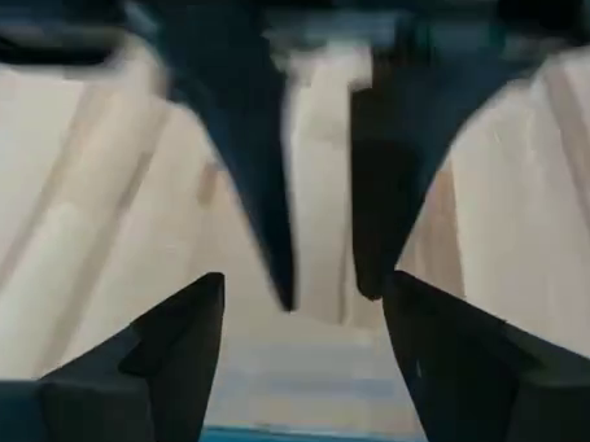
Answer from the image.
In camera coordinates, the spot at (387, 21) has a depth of 10.9 centimeters.
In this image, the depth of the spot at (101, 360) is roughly 6.0 centimeters.
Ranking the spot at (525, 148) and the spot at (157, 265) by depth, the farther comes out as the spot at (525, 148).
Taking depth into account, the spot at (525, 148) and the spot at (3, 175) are 32.1 centimeters apart.
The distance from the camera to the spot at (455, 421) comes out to 7.7 centimeters.
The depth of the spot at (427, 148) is 13.0 centimeters.
